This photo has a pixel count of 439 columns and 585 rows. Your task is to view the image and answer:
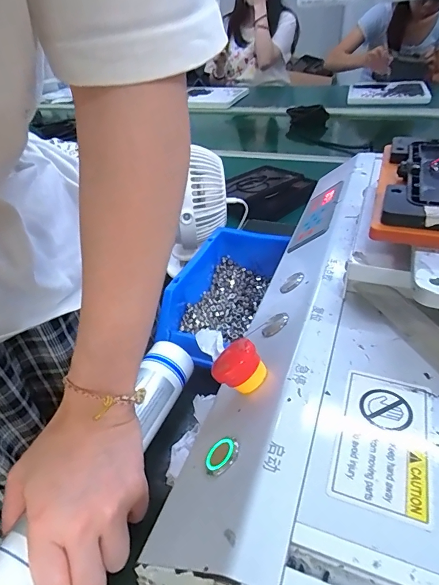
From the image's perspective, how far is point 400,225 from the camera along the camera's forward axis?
0.703 ft

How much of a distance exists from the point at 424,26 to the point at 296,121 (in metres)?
1.004

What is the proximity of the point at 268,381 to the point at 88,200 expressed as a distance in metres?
0.151

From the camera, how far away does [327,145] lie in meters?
1.154

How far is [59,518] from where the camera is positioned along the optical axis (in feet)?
0.783

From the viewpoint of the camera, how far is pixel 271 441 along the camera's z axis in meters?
0.173

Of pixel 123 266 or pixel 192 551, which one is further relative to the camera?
pixel 123 266

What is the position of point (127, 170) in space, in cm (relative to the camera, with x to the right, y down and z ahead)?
(-5.0, -6.6, 20.7)

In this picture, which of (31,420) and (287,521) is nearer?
(287,521)

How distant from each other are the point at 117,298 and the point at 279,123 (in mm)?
2331

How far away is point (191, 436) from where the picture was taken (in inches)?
12.89

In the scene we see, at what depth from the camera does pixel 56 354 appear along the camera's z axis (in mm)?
375

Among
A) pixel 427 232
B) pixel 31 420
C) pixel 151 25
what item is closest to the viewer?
pixel 151 25

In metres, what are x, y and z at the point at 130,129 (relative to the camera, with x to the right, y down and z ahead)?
(-0.046, -0.084, 0.197)

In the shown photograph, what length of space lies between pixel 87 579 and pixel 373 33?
2289mm

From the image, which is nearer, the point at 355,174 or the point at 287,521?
the point at 287,521

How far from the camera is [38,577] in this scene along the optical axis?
9.00 inches

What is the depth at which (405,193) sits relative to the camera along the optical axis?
0.236m

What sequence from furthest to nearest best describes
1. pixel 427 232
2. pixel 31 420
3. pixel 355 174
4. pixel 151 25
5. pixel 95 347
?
pixel 355 174 > pixel 31 420 > pixel 95 347 > pixel 427 232 > pixel 151 25

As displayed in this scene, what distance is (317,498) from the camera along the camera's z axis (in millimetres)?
152

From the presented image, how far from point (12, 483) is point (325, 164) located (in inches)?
38.53

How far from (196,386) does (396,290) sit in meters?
0.235

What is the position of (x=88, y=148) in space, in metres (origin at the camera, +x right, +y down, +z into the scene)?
(-0.075, -0.082, 0.220)
